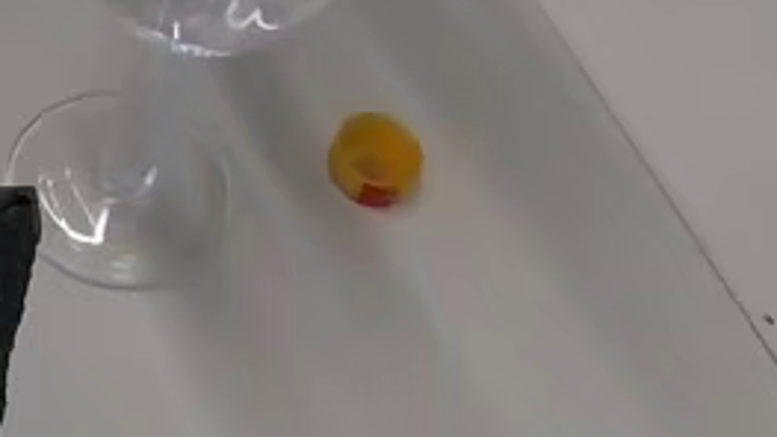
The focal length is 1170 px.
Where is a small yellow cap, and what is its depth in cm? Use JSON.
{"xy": [376, 166], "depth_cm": 37.0}
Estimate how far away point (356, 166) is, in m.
0.368
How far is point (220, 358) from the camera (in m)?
0.327
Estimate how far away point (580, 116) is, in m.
0.432
